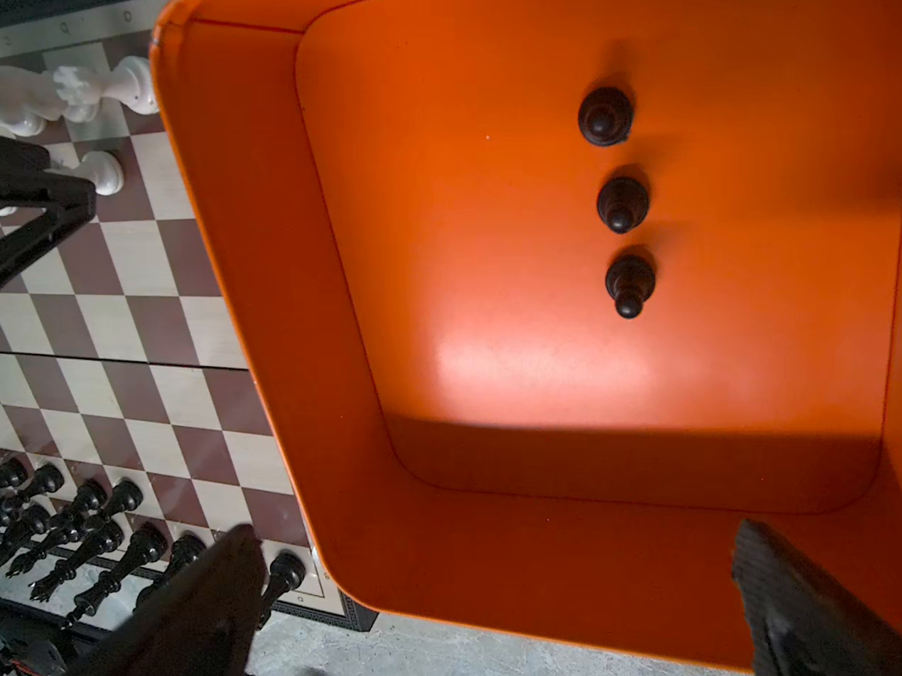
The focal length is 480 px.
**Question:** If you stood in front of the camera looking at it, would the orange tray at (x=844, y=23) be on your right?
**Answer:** no

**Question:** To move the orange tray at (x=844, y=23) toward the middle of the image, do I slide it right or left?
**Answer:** left

